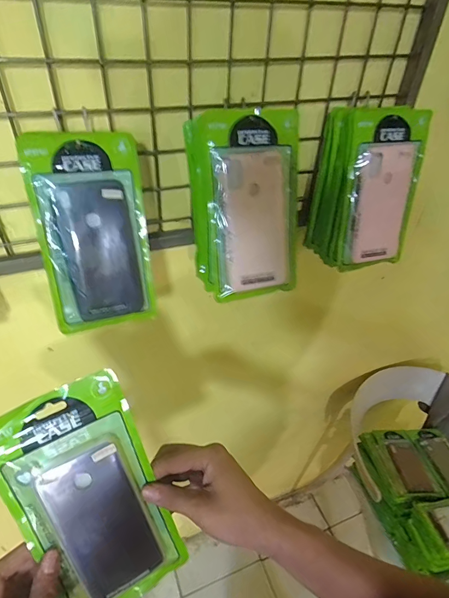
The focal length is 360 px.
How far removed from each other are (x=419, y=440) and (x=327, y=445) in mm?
355

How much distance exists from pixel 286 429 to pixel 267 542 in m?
0.932

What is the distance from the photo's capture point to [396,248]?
53.9 cm

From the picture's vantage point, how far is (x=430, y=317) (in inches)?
48.53

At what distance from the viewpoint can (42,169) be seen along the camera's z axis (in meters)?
0.359

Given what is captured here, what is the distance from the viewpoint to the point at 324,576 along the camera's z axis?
1.045 feet

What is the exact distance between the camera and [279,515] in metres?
0.329

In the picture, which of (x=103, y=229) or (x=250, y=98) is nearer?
(x=103, y=229)

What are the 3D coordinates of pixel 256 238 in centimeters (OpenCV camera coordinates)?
(3.8, -7.2, 42.6)

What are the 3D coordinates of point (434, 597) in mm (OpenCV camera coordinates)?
(191, 271, 325)

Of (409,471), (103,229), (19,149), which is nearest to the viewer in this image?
(19,149)

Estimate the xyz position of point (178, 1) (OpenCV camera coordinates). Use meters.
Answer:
(-0.049, -0.311, 0.377)

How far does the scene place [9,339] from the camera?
56.0cm

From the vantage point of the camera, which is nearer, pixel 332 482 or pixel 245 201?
pixel 245 201

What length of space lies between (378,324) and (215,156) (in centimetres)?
120.2

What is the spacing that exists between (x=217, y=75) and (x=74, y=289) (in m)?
0.306

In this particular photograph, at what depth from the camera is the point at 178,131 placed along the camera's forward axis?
45.8cm

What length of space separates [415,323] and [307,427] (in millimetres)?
539

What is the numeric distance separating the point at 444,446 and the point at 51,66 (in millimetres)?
1244

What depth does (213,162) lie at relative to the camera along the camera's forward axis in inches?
15.11

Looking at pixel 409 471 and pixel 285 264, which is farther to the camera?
pixel 409 471

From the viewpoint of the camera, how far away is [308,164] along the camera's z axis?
57.0 centimetres

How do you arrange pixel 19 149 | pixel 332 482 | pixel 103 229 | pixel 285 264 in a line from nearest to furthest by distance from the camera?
1. pixel 19 149
2. pixel 103 229
3. pixel 285 264
4. pixel 332 482
